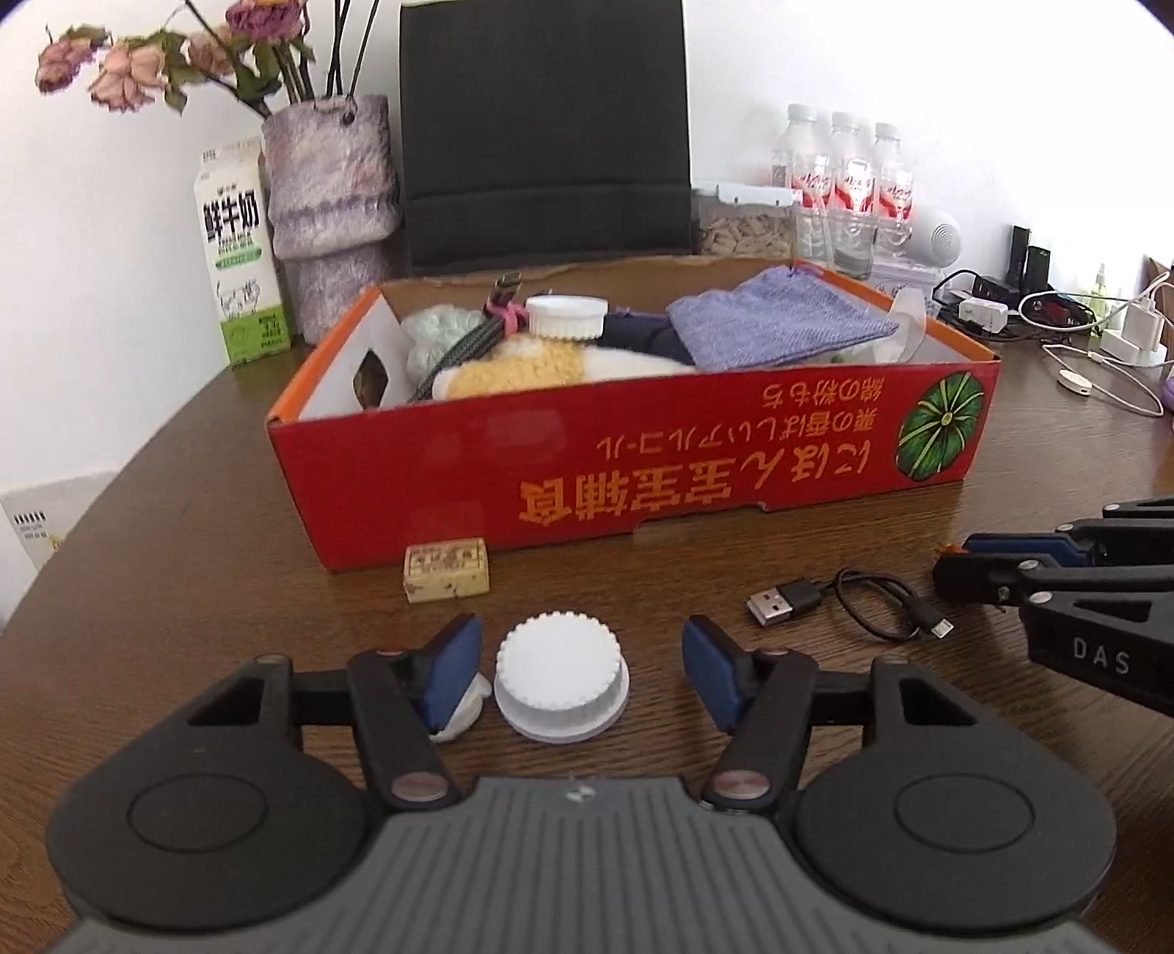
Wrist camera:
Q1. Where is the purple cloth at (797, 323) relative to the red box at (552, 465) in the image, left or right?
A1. right

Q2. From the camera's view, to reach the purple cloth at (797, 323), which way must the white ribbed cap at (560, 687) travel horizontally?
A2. right

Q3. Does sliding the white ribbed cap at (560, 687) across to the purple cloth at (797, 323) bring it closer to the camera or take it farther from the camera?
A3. farther

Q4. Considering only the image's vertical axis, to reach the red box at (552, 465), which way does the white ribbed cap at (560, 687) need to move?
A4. up

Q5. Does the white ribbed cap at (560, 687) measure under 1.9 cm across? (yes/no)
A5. no

